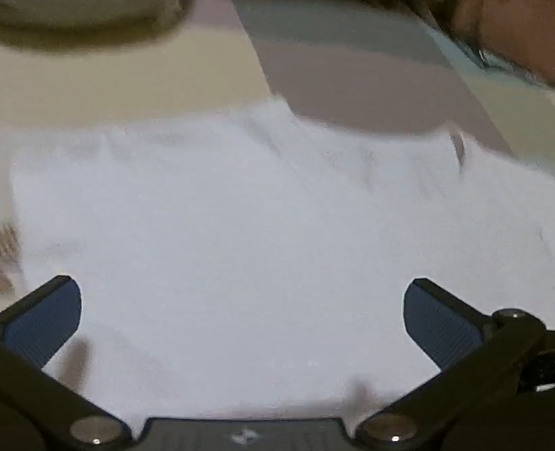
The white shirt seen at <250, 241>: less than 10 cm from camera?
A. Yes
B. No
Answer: B
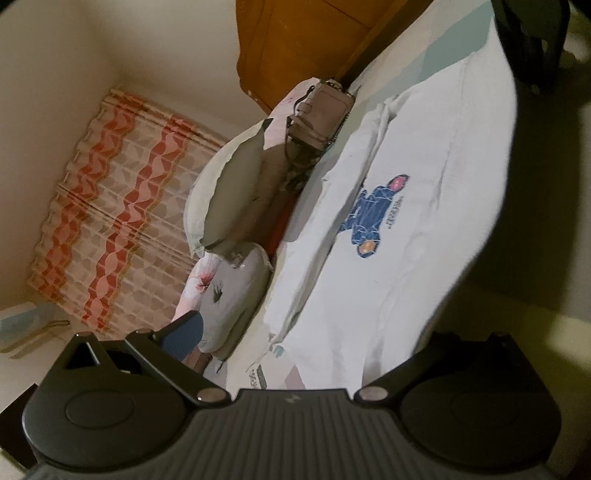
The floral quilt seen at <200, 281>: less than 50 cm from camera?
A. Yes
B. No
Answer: B
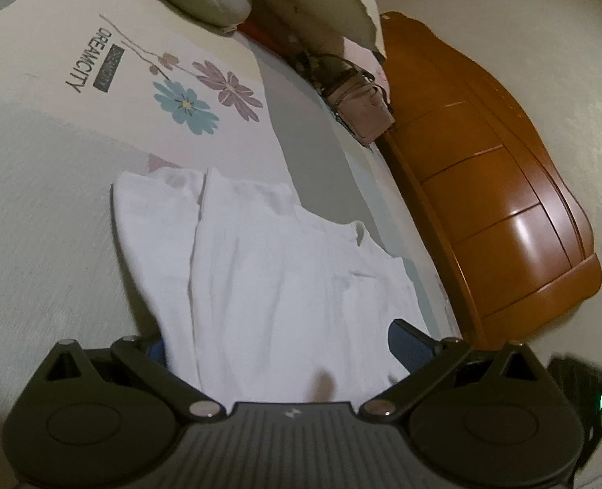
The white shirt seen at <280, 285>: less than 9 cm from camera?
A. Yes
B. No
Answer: B
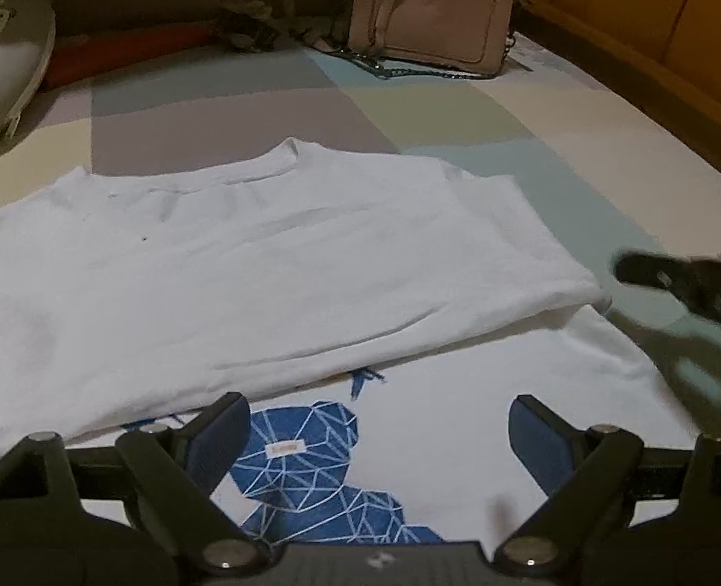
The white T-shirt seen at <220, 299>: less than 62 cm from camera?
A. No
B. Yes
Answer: B
